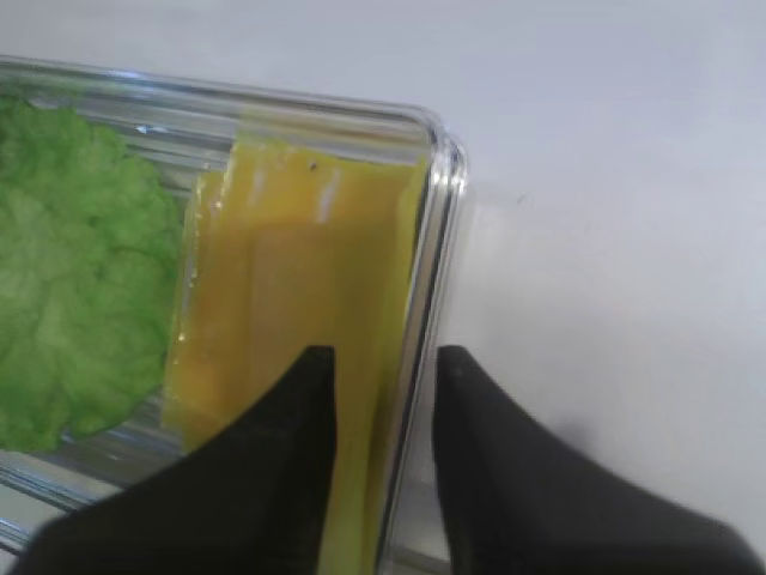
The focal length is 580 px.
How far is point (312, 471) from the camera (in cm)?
9.3
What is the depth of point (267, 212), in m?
0.171
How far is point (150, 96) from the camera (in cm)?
20.7
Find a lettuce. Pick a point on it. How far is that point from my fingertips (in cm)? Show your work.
Where the fingertips would meet: at (383, 389), depth ≈ 12.2 cm
Lettuce: at (89, 221), depth ≈ 20.0 cm
Forward = object depth − fingertip depth = 20.0 − 12.2 = 7.8 cm
Right of the fingertips ≈ -10.0 cm
Down from the fingertips ≈ -4.2 cm
Distance = √(forward² + right² + down²) = √(7.8² + (-10.0)² + (-4.2)²) = 13.4 cm
